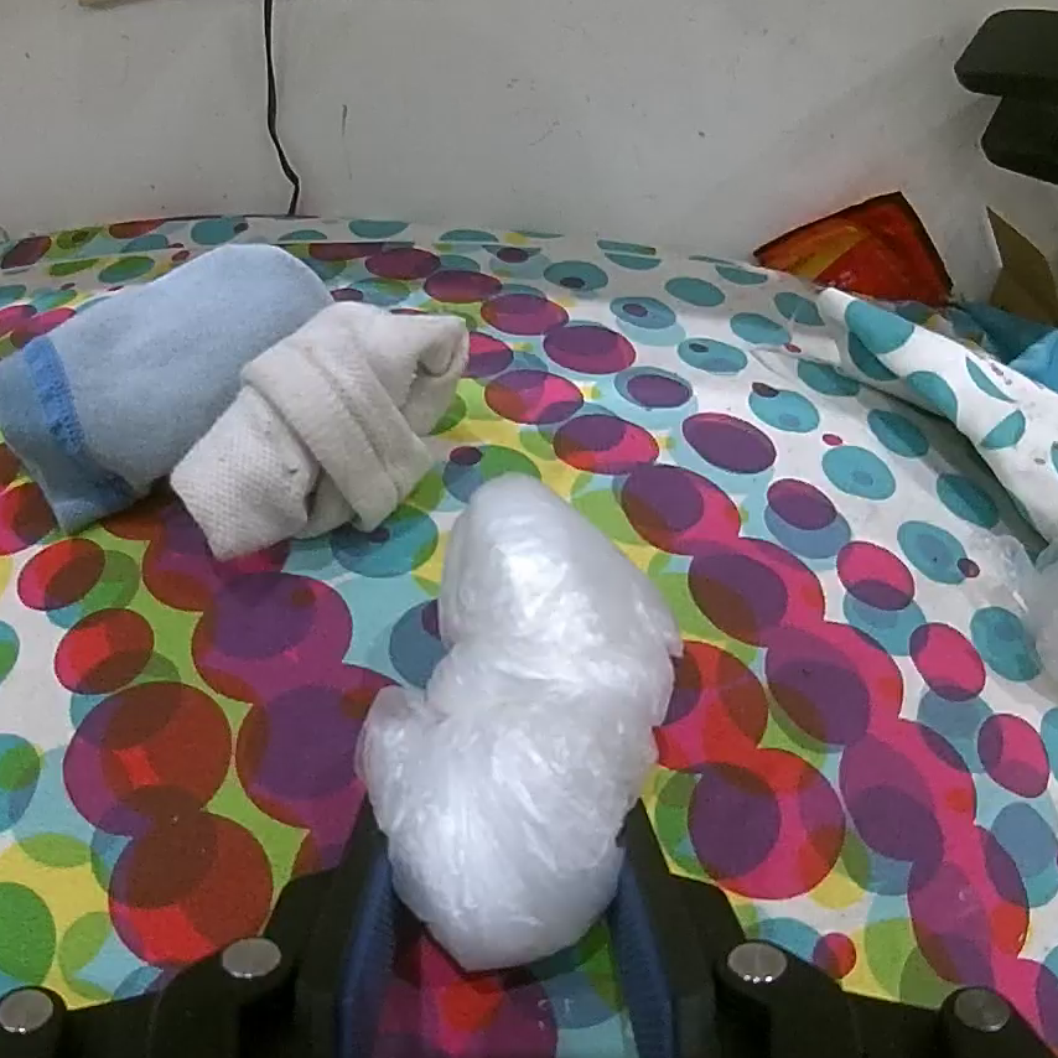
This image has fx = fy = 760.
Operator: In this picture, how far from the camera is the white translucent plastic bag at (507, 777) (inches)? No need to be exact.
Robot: 4in.
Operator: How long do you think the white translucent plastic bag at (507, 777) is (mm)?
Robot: 67mm.
